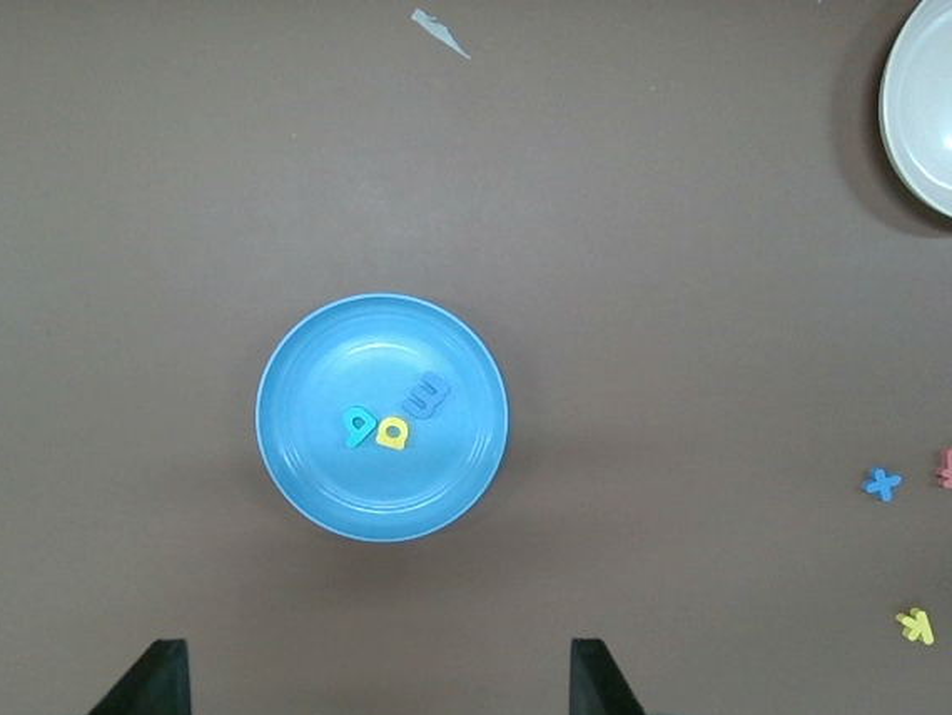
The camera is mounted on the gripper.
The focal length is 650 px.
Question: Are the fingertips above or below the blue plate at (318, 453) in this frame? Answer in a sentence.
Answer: In the frame, the fingertips are below the blue plate at (318, 453).

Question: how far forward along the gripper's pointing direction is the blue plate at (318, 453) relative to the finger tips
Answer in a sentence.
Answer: Looking down the gripper's axis, the fingertips are behind the blue plate at (318, 453) by 14.2 in.

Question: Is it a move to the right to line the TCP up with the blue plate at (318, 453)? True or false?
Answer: false

